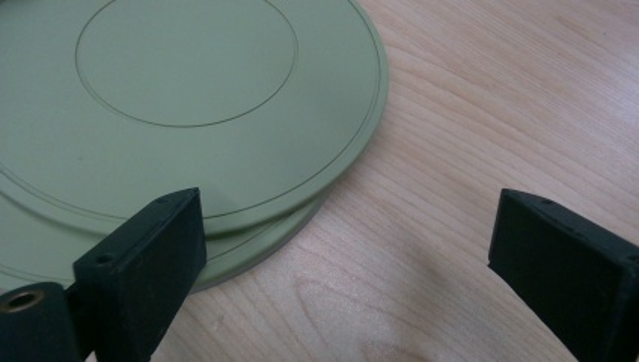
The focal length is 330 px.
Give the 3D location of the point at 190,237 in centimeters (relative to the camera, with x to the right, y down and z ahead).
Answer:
(-3.0, 1.3, 7.7)

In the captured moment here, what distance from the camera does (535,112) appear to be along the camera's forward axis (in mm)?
162

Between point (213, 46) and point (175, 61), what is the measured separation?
0.016m

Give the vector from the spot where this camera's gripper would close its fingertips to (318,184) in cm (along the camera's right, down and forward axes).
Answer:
(-0.9, -0.5, 0.2)

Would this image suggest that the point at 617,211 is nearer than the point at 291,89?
No

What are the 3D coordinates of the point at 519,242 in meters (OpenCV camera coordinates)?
(0.050, 0.015, 0.081)

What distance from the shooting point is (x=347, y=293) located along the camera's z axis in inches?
4.40

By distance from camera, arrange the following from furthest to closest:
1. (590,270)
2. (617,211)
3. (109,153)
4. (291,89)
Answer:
(617,211)
(291,89)
(109,153)
(590,270)

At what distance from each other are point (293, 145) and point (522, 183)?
0.102 m

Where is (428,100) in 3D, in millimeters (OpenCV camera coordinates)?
(52, -38, 156)

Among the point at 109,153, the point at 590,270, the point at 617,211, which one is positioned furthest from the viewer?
the point at 617,211

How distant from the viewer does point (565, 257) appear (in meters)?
0.068

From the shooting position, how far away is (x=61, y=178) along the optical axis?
90 mm

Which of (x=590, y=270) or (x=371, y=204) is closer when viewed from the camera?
(x=590, y=270)

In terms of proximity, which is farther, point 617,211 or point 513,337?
point 617,211

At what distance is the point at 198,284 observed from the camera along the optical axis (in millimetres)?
99

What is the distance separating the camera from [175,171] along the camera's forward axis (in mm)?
95

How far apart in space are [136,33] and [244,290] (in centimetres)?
10.0

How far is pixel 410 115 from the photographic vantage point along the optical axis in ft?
0.494

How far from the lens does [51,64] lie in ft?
0.341

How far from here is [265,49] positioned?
0.126 metres

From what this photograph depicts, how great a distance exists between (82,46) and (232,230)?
0.084 meters

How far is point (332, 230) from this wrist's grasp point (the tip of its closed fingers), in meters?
0.015

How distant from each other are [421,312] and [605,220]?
95mm

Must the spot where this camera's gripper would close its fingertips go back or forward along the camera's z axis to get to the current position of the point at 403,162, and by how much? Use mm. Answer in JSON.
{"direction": "forward", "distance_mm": 26}

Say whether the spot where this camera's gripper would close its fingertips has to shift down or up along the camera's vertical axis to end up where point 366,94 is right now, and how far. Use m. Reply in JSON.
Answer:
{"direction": "up", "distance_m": 0.038}

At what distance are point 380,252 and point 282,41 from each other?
0.296ft
